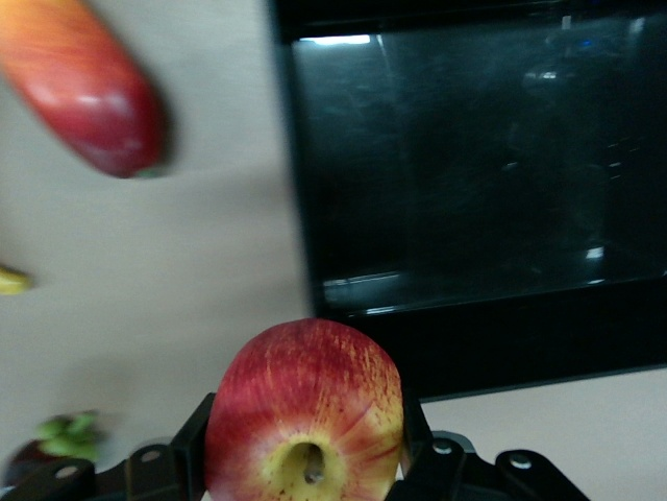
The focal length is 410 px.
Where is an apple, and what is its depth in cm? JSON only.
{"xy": [304, 427], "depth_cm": 12.4}
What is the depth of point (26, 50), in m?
0.210
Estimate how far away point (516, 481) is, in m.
0.096
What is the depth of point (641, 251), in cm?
33.5
